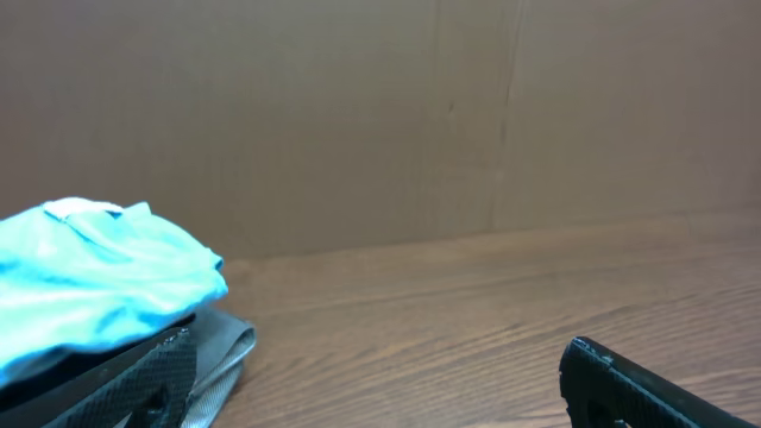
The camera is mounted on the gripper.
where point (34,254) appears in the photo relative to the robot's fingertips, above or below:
above
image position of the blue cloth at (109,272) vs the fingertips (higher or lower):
higher
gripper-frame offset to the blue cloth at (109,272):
left by 19.3 cm / down by 8.5 cm / forward by 15.5 cm
